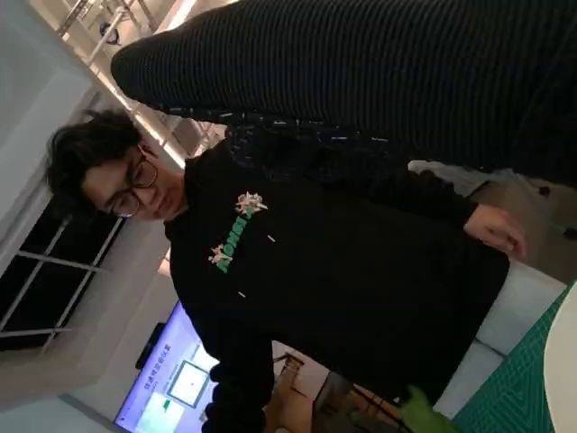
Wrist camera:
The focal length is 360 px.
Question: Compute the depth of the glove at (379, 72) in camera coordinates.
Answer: Approximately 6.8 cm.

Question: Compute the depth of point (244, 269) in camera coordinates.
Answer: Approximately 63.2 cm.

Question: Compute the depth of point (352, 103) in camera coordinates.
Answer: Approximately 7.0 cm.

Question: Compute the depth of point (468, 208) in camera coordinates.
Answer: Approximately 67.2 cm.

